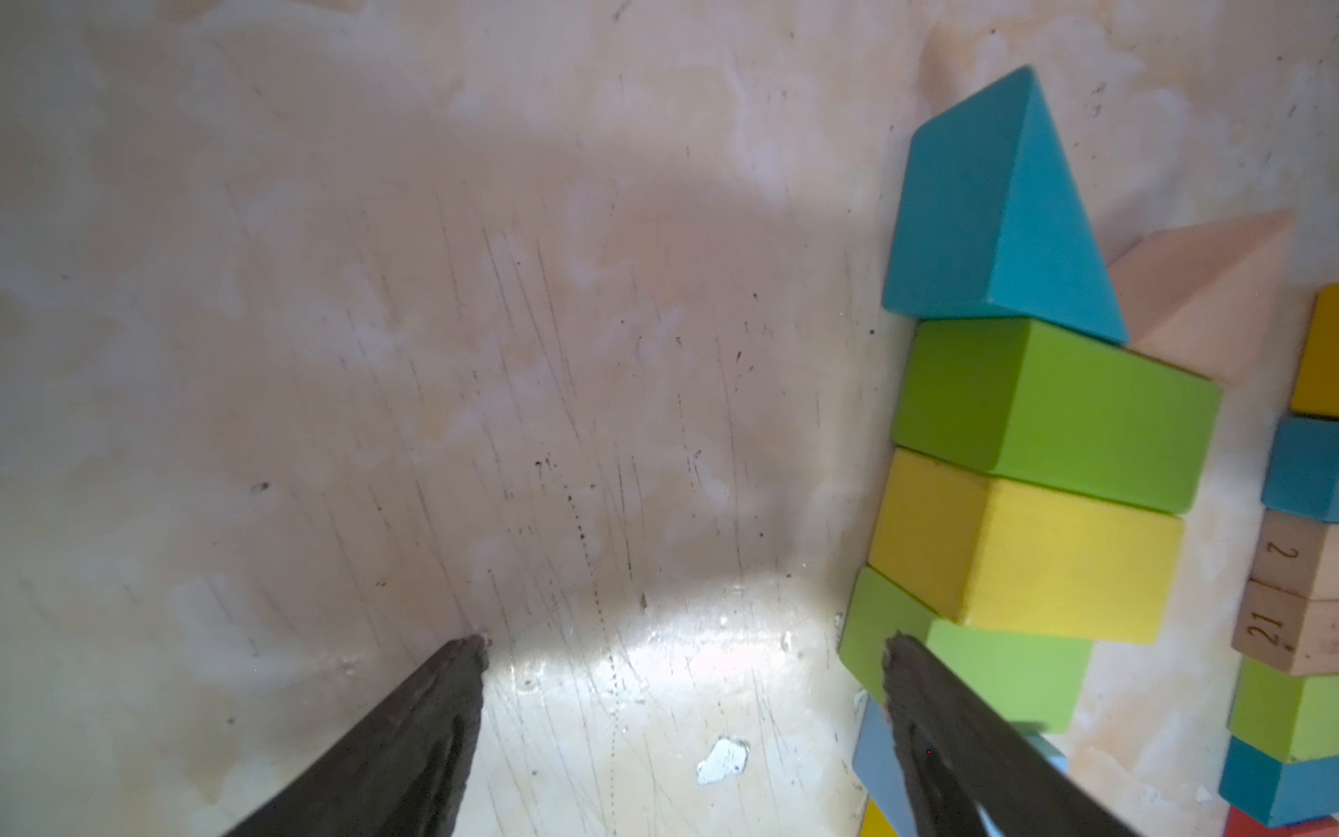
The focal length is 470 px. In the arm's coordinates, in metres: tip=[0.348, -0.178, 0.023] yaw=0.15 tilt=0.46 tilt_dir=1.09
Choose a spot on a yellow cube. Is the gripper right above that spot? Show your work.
Yellow cube: at (1029, 559)
Where the gripper would land: (659, 633)
Gap right in the image ≈ 0.071 m
Gap up in the image ≈ 0.020 m
Image right, in the arm's axes = (cos(yaw), sin(yaw)) = (cos(0.15), sin(0.15)) = (0.989, 0.149)
Image up, in the arm's axes = (-sin(yaw), cos(yaw)) = (-0.149, 0.989)
Move = gap right × image right + gap up × image up = 0.071 × (0.989, 0.149) + 0.020 × (-0.149, 0.989) = (0.067, 0.030) m
Goal = tip + move = (0.348, -0.178) + (0.067, 0.030) = (0.415, -0.148) m
Length of the move = √(0.067² + 0.030²) = 0.073 m
Lined up (within 0.02 m)? 0.073 ≥ 0.02, so no
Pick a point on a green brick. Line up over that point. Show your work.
Green brick: at (1029, 402)
Where the gripper would land: (659, 633)
Gap right in the image ≈ 0.067 m
Gap up in the image ≈ 0.051 m
Image right, in the arm's axes = (cos(yaw), sin(yaw)) = (cos(0.15), sin(0.15)) = (0.989, 0.149)
Image up, in the arm's axes = (-sin(yaw), cos(yaw)) = (-0.149, 0.989)
Move = gap right × image right + gap up × image up = 0.067 × (0.989, 0.149) + 0.051 × (-0.149, 0.989) = (0.059, 0.060) m
Goal = tip + move = (0.348, -0.178) + (0.059, 0.060) = (0.407, -0.118) m
Length of the move = √(0.059² + 0.060²) = 0.084 m
Lined up before the move (within 0.02 m)? 0.084 ≥ 0.02, so no
